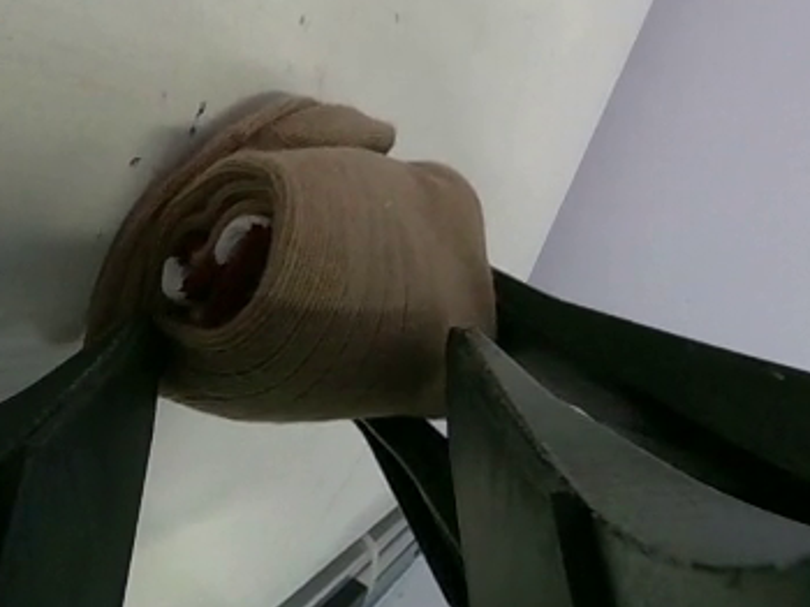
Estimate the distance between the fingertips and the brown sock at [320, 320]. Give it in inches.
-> 0.4 inches
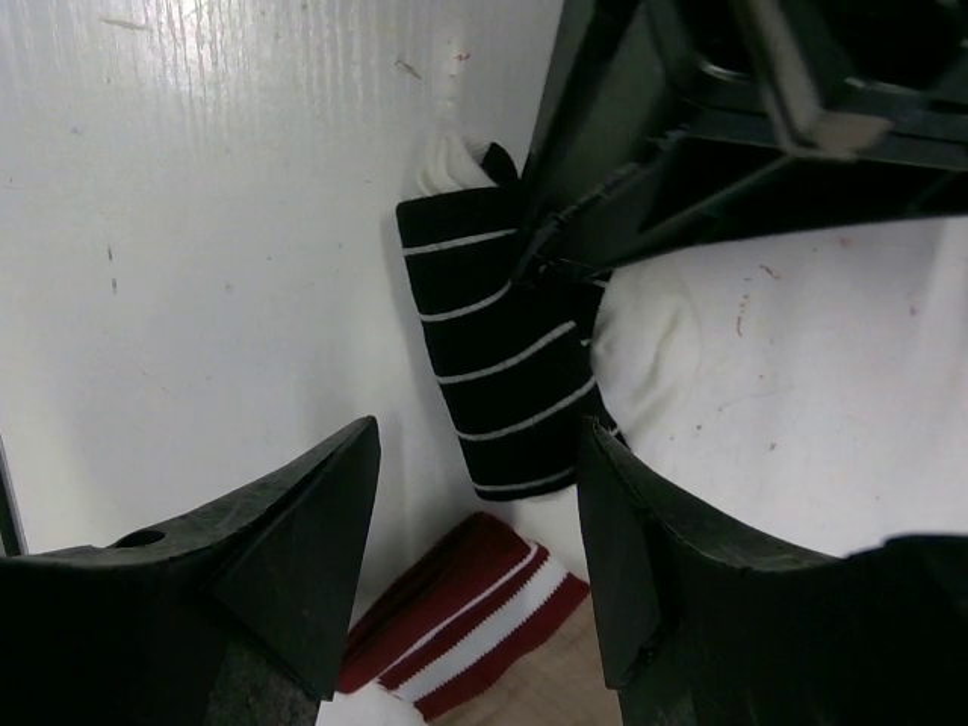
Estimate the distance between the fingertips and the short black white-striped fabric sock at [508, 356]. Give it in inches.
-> 0.8 inches
